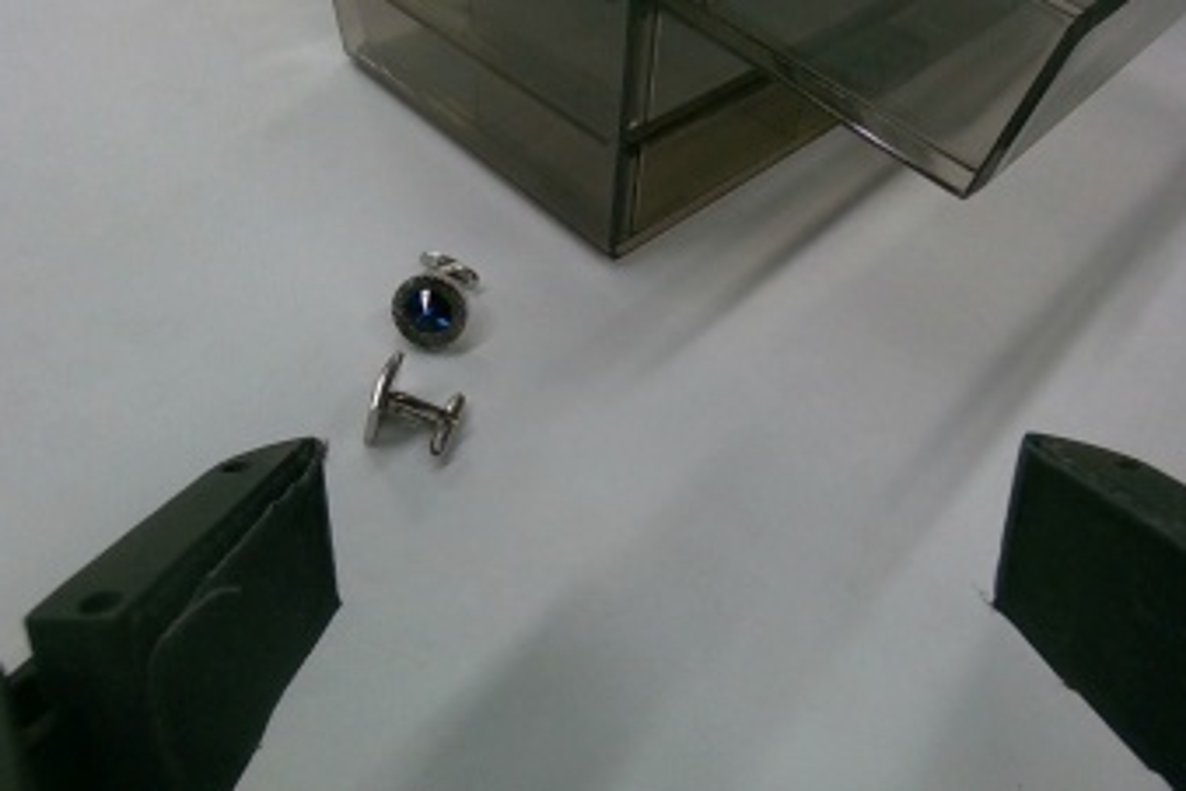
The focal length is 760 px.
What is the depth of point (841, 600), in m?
0.158
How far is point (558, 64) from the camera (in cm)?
17.8
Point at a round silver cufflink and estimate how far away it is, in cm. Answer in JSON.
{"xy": [428, 306], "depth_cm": 18.1}
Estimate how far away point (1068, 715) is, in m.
0.148
